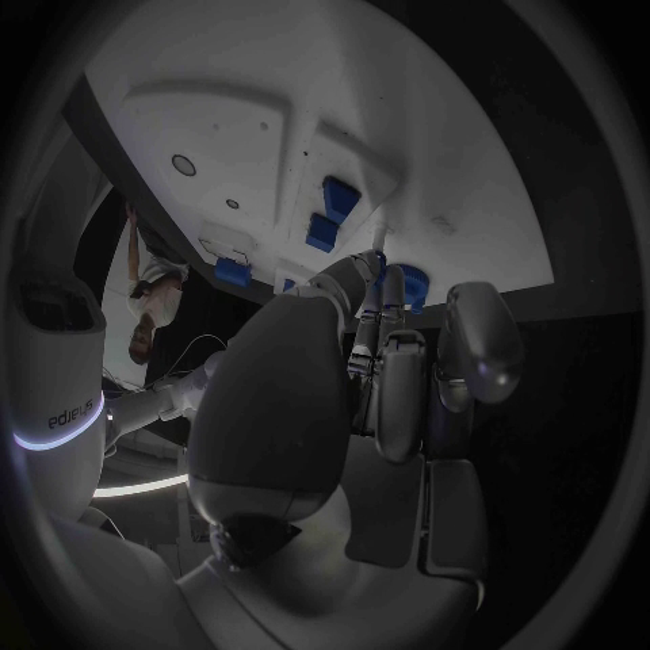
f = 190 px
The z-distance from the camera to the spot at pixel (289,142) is 8.9 centimeters.
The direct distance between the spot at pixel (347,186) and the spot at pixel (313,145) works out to 3.0 centimeters.
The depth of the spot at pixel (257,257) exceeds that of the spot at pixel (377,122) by 20.4 centimeters.
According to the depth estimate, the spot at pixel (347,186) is 10.1 centimeters from the camera.
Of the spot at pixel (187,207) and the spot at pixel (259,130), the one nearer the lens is the spot at pixel (259,130).
